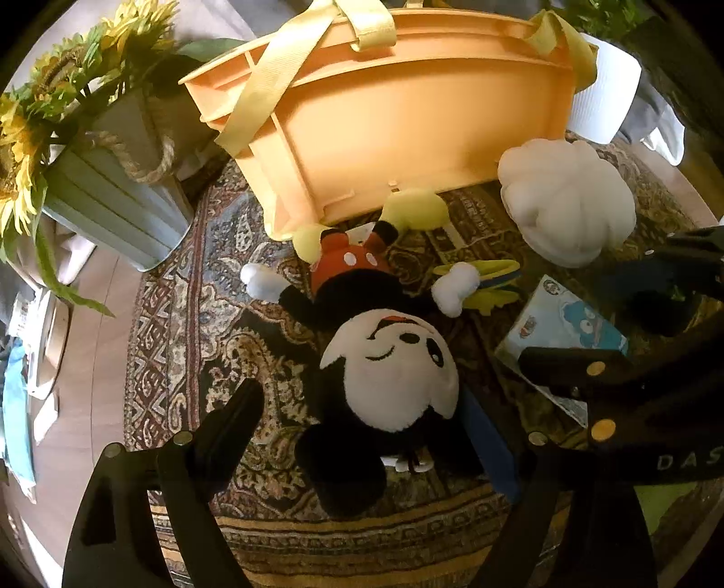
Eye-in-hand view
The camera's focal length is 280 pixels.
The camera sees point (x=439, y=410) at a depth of 9 centimetres.
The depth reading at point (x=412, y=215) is 14 centimetres.
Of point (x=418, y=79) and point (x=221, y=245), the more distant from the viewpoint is point (x=221, y=245).
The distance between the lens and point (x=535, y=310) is 12 centimetres.
